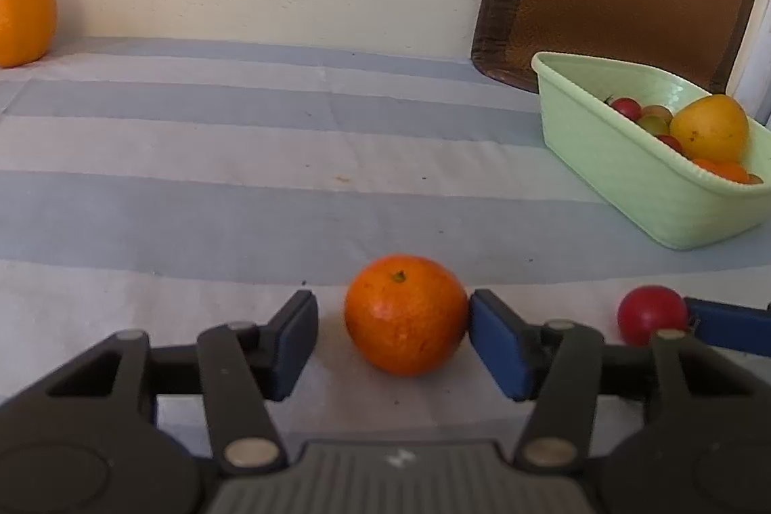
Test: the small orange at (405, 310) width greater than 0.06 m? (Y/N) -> N
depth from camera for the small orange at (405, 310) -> approx. 0.143 m
